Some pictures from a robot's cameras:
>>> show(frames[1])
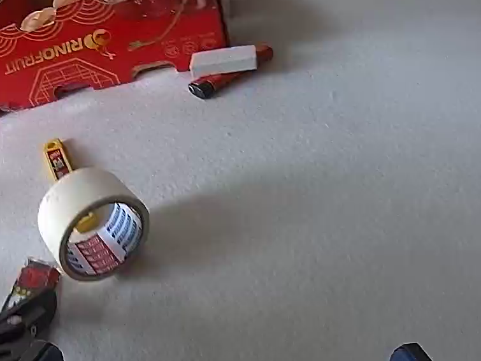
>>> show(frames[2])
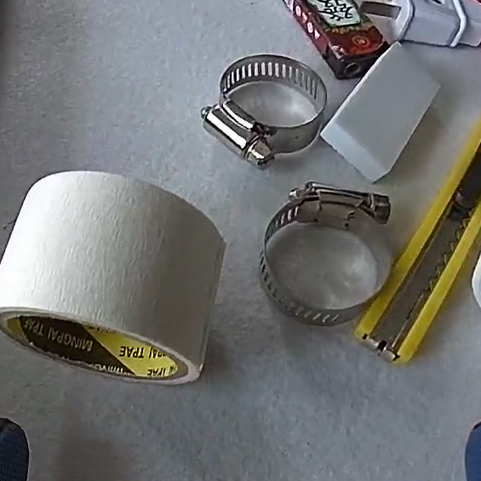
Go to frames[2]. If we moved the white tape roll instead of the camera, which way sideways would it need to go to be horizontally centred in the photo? right
